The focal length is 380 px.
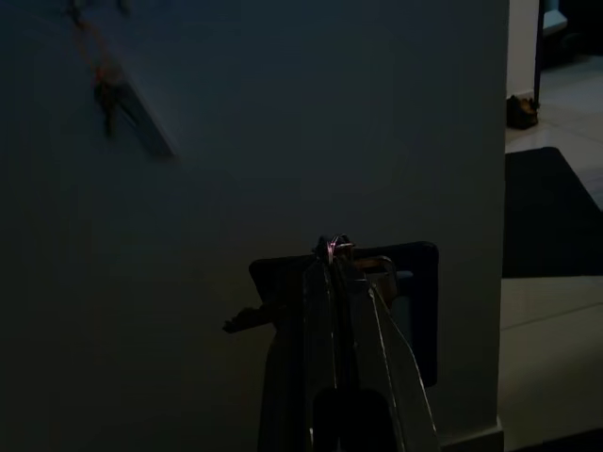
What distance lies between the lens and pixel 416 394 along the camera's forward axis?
6.8cm

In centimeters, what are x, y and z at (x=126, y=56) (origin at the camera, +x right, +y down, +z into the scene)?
(-16.2, -15.7, 34.2)

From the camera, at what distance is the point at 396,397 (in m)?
0.066

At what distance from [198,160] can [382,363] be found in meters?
0.365

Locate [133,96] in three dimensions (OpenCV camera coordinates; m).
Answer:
(-0.163, -0.127, 0.359)

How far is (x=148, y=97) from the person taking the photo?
0.361m

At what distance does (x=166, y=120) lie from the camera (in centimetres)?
37.3

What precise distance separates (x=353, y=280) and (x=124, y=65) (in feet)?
1.144

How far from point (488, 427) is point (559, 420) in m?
0.220

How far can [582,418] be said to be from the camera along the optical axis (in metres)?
0.851

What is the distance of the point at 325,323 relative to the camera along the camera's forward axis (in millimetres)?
79

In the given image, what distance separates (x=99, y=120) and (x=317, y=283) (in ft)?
1.184

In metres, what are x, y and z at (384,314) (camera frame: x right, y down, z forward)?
(0.017, 0.018, 0.080)

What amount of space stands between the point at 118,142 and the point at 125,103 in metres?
0.042

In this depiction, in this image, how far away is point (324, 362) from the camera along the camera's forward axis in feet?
0.236

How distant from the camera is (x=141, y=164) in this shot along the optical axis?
394mm

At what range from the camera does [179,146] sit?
0.389 metres
